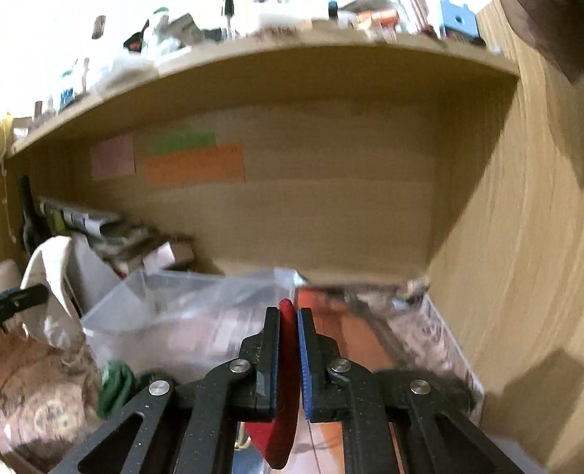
[request] Find the depth of the red velvet pouch located at (286,393). Answer in cm.
[reply] 8.4
[request] I need to know which of the spot at pixel (90,316) and the bin located at (193,310) is farther from the camera.
[reply] bin located at (193,310)
[request] Which one is more distant from the lens: the spot at pixel (78,259) or the spot at pixel (459,198)?
[reply] spot at pixel (78,259)
[request] From where this photo was taken, how far away is the spot at pixel (91,270) in cm?
[reply] 34.7
[request] Can you tell how far the spot at pixel (393,261) is from the camera in cm?
[reply] 41.6
[request] I need the actual distance from the spot at pixel (402,199) to the bin located at (193,310), not the on-screen one. Answer in cm.
[reply] 38.2
[request] What depth does the camera see the spot at pixel (402,199) at in cm?
[reply] 38.1
[request] Give me the range from the camera to the spot at pixel (313,179). Answer in cm.
[reply] 39.7
